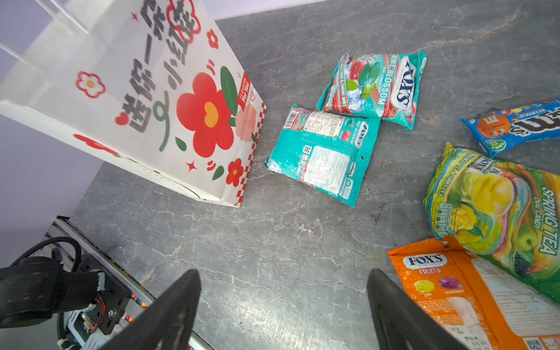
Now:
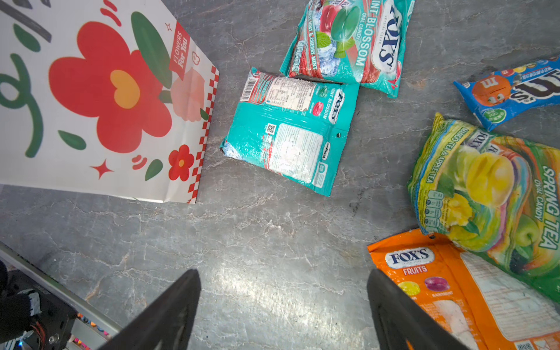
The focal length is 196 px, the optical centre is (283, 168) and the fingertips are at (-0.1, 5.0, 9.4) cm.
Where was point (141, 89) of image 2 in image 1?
[219, 115]
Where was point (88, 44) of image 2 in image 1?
[197, 85]
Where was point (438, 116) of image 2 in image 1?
[448, 145]
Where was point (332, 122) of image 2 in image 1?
[358, 147]
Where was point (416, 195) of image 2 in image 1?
[429, 206]
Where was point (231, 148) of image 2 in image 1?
[273, 163]
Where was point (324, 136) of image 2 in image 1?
[351, 157]
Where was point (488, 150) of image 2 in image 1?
[490, 172]
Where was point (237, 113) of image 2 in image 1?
[281, 137]
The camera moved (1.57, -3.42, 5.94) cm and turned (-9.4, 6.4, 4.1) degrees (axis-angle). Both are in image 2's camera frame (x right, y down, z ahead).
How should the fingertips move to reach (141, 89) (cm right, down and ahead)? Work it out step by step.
In image 1: (219, 115)
Lens distortion: small
Without the rotation = (219, 115) rotated by (9.4, -6.4, -4.1) degrees = (184, 81)
Shift in x = 184 - 141 = 43 px
Pixels from centre = 184 - 283 = -99 px
Depth = (focal length * move right - pixels from centre * move ahead) / shift = (196 * 1.57 - (-99) * 5.94) / 43 = (307.72 - (-588.06)) / 43 = 895.78 / 43 = 20.8 cm
Right of the camera ~ -15.1 cm
Down from the camera ~ -7.9 cm
From the fingertips = (right, down, depth) - fingertips = (-15.1, -7.9, 20.8) - (-0.1, 5.0, 9.4) = (-15.0, -12.9, 11.4) cm
Between the fingers? no
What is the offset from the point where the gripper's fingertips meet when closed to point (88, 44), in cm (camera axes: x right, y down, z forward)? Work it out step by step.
In image 1: (197, 85)
Lens distortion: small
Without the rotation = (197, 85) rotated by (9.4, -6.4, -4.1) degrees = (152, 45)
Shift in x = 152 - 88 = 64 px
Pixels from centre = 152 - 283 = -131 px
Depth = (focal length * move right - pixels from centre * move ahead) / shift = (196 * 1.57 - (-131) * 5.94) / 64 = (307.72 - (-778.14)) / 64 = 1085.86 / 64 = 17.0 cm
Right of the camera ~ -16.9 cm
Down from the camera ~ -10.1 cm
From the fingertips = (right, down, depth) - fingertips = (-16.9, -10.1, 17.0) - (-0.1, 5.0, 9.4) = (-16.8, -15.1, 7.6) cm
Between the fingers? no
